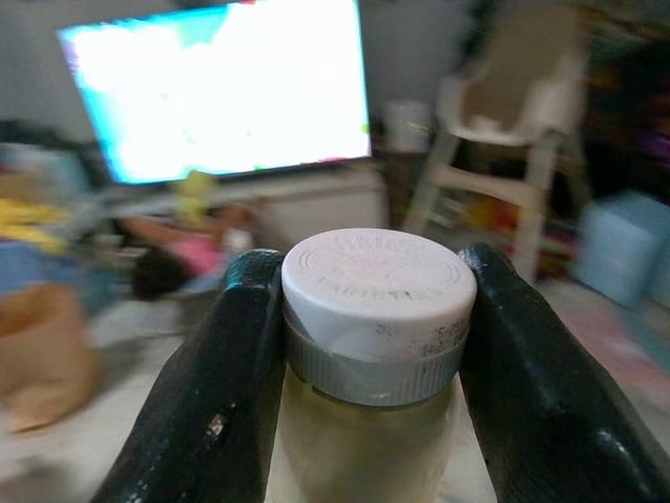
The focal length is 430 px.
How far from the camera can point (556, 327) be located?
0.064 meters

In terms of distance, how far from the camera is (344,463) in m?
0.080

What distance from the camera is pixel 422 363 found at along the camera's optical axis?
70mm

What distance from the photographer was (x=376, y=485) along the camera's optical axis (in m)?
0.083

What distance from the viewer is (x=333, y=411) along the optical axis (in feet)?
0.244

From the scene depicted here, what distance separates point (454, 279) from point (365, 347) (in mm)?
24

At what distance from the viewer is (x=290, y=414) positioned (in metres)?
0.083

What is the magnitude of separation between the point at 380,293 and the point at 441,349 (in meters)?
0.013

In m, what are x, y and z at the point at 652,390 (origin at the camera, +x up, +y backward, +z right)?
(-0.331, -0.976, 0.725)

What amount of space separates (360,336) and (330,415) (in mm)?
19

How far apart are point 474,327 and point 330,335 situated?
0.087ft

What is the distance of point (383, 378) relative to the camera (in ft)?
0.228

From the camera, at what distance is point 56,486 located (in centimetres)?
96.8

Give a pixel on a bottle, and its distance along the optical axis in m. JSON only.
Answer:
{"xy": [365, 410], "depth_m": 0.072}

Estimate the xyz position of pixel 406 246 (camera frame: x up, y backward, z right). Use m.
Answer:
(0.000, -0.095, 0.016)
